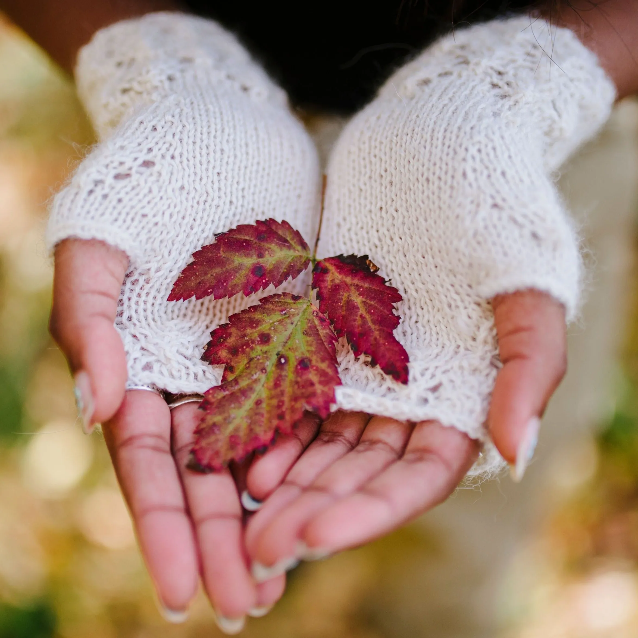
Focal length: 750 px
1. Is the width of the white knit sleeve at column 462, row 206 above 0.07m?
Yes
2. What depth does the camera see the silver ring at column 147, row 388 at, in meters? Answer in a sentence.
The camera's distance to the silver ring at column 147, row 388 comes out to 0.255m.
